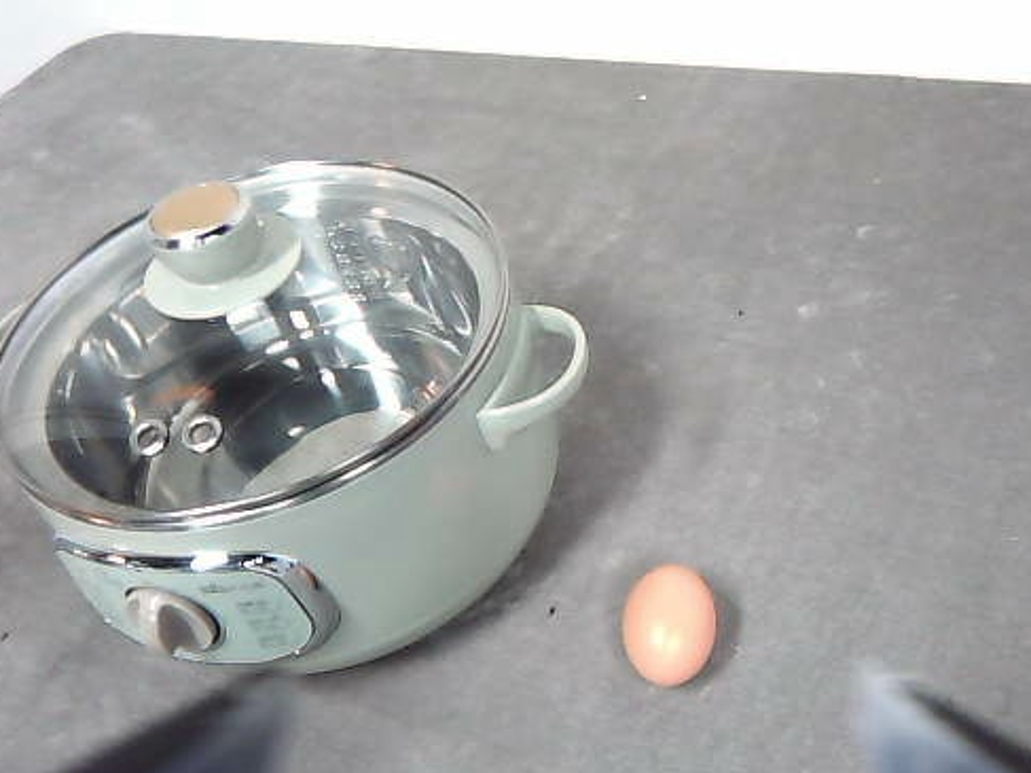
the egg how wide
Give it in mm. Roughly is fine. Number only.
=> 44
Looking at this photo, what's the depth of the egg? Give it in mm. Roughly is fine. Number only.
=> 420
